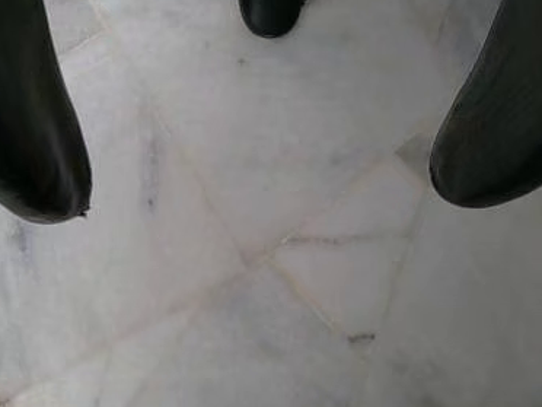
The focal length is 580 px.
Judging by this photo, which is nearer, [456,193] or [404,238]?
[456,193]

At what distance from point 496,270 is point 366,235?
0.159 m

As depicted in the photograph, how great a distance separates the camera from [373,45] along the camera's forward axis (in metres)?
0.647

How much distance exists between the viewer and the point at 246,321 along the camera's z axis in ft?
2.191

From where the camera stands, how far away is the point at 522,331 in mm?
686

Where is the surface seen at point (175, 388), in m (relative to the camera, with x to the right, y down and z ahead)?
(-0.113, 0.219, 0.673)

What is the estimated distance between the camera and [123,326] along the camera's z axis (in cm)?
66.3

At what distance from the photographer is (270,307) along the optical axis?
26.26 inches

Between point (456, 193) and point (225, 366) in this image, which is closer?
point (456, 193)

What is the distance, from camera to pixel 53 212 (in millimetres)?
94

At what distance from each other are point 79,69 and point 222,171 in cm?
19.2

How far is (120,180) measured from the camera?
2.119 feet

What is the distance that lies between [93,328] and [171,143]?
9.19 inches

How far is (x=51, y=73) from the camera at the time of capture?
0.256 feet

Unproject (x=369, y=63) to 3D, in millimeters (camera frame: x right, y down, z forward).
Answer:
(108, -154, 649)

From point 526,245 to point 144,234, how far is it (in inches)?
17.37

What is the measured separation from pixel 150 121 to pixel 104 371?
0.296 metres

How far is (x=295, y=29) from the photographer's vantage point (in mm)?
642

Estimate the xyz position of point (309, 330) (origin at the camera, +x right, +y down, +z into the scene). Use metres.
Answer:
(0.044, 0.148, 0.672)

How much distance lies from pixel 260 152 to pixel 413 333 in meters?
0.277
